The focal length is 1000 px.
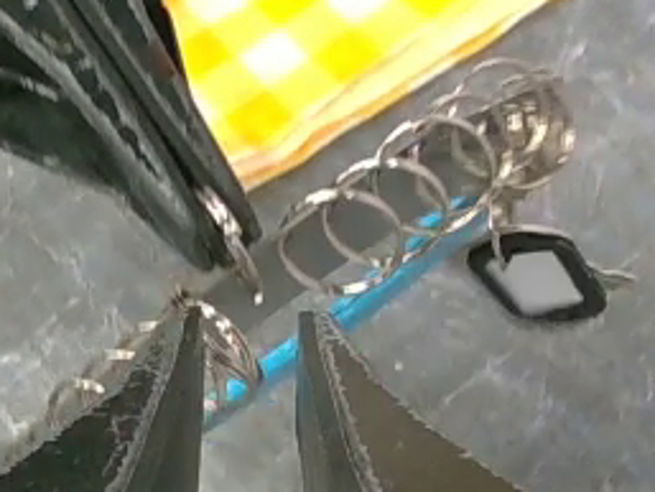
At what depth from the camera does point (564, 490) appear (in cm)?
36.3

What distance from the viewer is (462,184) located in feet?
0.59

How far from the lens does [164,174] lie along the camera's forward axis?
16.6 centimetres

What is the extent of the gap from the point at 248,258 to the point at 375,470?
8.6 centimetres

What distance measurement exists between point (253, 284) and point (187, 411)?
1.88 inches

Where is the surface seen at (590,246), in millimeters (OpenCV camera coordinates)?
(104, 0, 407)

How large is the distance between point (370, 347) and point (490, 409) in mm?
52

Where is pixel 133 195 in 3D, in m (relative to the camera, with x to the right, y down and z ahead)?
(-0.035, -0.009, 0.178)

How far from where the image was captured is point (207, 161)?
0.17m

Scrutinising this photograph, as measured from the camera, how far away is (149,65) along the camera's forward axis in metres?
0.17

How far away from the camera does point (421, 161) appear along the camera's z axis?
17.7cm

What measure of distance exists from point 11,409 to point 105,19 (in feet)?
0.92

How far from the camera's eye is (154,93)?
16.6cm

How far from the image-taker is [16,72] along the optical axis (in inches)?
7.37

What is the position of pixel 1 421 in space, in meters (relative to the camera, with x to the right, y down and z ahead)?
(-0.135, 0.072, 0.406)

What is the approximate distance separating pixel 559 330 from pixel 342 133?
0.13m

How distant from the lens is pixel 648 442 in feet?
1.21
